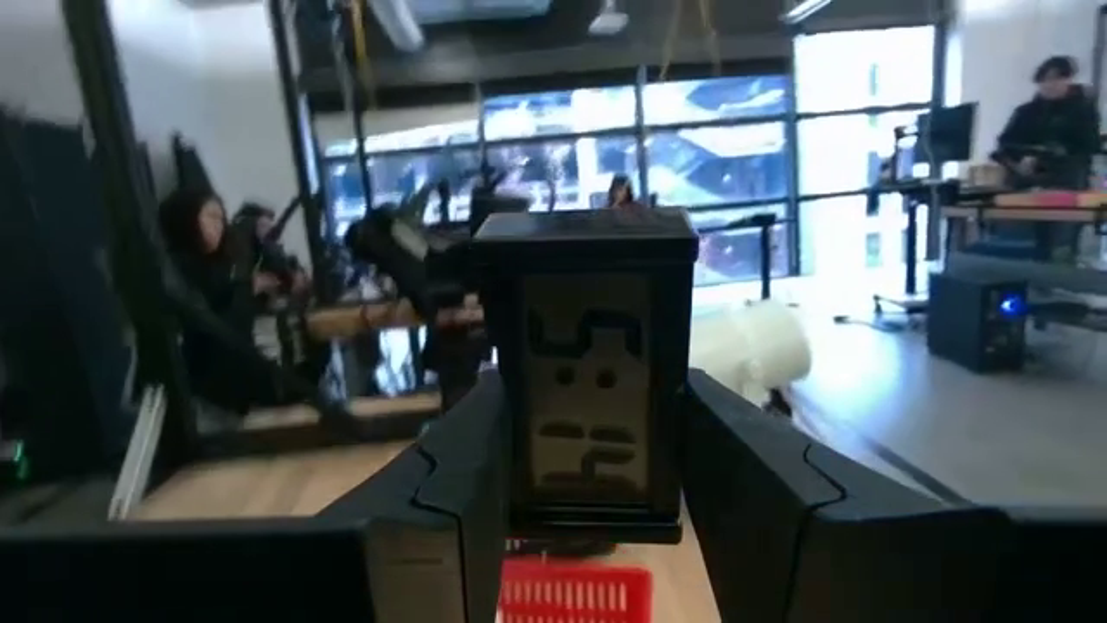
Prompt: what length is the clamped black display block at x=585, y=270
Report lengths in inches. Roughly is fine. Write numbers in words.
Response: Two inches

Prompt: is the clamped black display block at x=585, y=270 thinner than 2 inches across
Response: Yes

